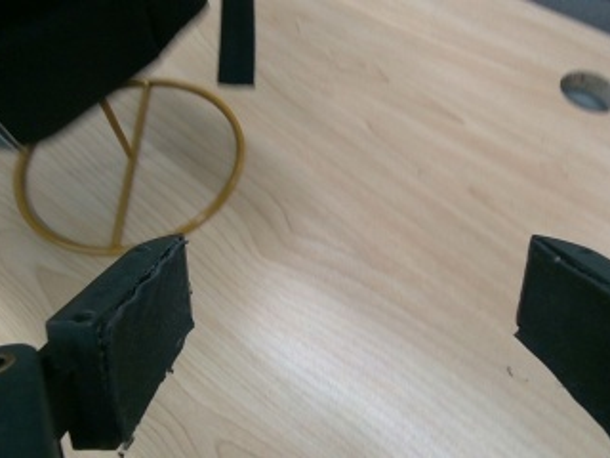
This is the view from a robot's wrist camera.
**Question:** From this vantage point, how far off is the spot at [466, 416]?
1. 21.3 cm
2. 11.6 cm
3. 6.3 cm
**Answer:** 1

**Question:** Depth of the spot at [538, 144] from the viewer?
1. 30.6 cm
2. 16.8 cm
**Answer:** 1

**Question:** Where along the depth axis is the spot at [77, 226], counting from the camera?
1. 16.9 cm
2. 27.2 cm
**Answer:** 2

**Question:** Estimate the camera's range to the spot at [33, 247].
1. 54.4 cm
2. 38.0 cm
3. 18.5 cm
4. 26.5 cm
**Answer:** 4

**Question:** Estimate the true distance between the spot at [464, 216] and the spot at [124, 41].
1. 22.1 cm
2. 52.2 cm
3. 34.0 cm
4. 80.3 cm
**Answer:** 1

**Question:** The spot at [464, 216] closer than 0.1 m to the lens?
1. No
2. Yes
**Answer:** 1

